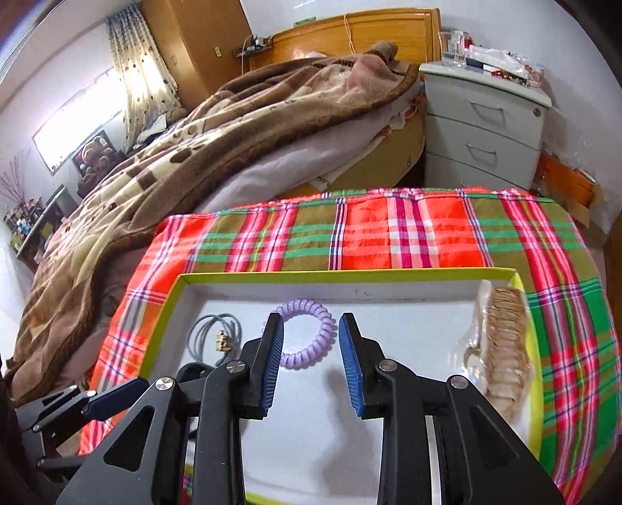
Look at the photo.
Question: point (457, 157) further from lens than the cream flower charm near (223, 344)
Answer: Yes

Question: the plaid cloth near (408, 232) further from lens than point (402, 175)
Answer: No

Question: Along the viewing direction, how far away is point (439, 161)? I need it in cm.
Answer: ~65.8 centimeters

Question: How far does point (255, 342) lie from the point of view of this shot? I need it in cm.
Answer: ~9.8 centimeters

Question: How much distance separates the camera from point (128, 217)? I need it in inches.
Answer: ~17.5 inches

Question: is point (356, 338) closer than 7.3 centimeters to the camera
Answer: No

